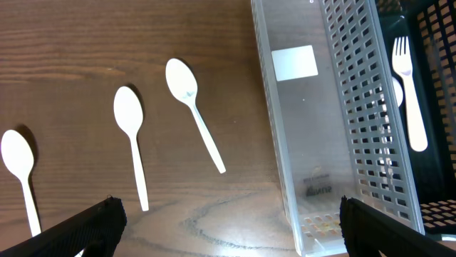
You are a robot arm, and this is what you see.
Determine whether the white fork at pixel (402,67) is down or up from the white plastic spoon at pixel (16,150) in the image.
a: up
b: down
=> a: up
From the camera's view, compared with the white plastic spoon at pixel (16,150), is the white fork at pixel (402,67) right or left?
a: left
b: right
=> b: right
